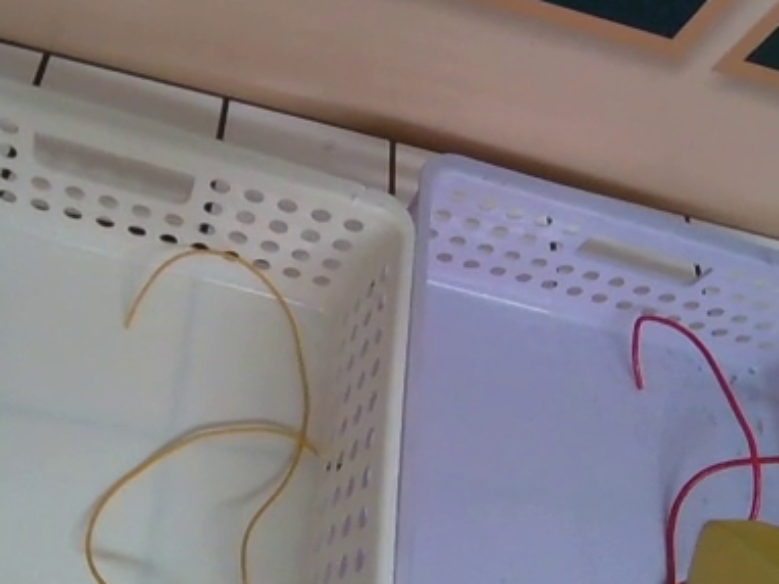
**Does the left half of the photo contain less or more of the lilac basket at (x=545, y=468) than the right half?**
less

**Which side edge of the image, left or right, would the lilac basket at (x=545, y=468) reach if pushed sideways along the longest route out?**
left

